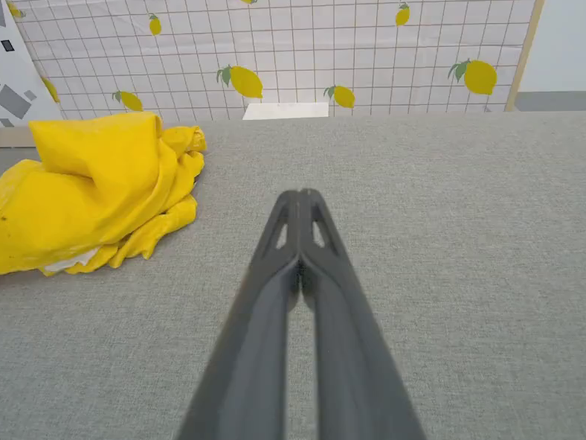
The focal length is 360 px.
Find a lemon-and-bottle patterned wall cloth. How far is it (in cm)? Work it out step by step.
Location: (187, 18)
Edges: (17, 21), (529, 21)
Size in the image = 529 - 17 = 512 px
Real size ~ 123.8 cm
Depth = focal length * real size / size in the image = 360 * 123.8 / 512 = 87.0 cm
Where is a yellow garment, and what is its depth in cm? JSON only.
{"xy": [101, 198], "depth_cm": 26.2}
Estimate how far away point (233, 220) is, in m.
0.305
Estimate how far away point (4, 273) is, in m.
0.288
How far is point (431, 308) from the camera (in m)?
0.228
